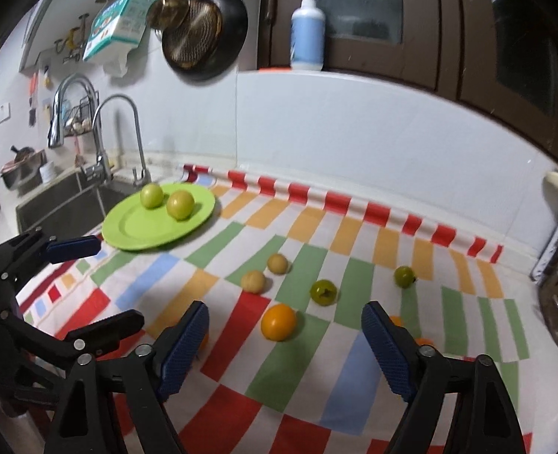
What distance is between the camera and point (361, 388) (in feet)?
0.525

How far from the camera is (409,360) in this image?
0.063 meters

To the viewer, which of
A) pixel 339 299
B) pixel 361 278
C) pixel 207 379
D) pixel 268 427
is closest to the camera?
pixel 268 427

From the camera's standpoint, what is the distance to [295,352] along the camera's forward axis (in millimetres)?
195

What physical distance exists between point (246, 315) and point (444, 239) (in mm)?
357

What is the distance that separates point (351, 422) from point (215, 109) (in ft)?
1.803

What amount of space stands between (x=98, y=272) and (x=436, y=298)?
1.589ft

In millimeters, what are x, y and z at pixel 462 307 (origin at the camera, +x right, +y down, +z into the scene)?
(256, 109, 228)

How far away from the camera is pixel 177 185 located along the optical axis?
459 mm

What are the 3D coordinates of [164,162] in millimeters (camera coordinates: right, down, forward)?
(-313, -179, 558)

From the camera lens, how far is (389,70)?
315 millimetres

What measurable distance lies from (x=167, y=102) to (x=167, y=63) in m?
0.106

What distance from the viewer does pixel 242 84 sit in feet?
1.250

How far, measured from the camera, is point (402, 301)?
246 millimetres

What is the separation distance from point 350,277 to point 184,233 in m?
0.238

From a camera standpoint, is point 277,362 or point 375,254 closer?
point 277,362

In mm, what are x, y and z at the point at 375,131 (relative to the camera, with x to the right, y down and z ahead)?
(158, -160, 334)

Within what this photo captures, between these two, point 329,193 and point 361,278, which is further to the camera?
point 329,193

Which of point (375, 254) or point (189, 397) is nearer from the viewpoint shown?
point (189, 397)

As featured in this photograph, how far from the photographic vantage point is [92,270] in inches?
10.20

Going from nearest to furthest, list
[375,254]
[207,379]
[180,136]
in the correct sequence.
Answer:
[207,379] → [375,254] → [180,136]

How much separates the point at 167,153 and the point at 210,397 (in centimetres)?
58.7

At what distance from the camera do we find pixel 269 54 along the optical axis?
1.272 ft
